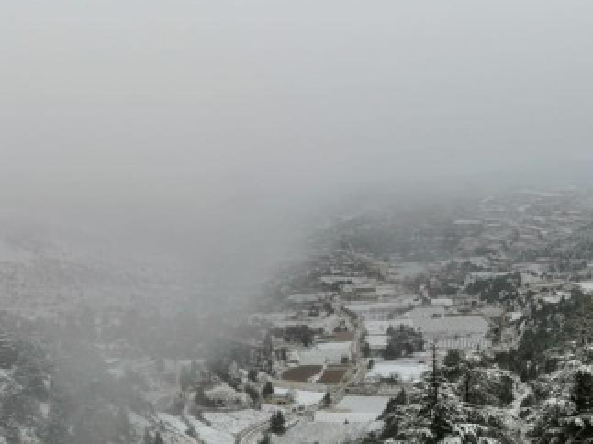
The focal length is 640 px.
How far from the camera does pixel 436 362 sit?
19.0 metres

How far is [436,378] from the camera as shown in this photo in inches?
738

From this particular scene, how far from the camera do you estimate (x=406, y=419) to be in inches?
737

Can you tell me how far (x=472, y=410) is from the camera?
1949 centimetres

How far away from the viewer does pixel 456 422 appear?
18168 millimetres

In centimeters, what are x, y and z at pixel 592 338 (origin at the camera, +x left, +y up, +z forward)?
(-940, -391, 2156)

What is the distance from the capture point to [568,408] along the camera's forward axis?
66.6ft

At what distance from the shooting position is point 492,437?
1929cm

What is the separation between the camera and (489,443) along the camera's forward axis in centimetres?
1819

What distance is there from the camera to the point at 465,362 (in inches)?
941
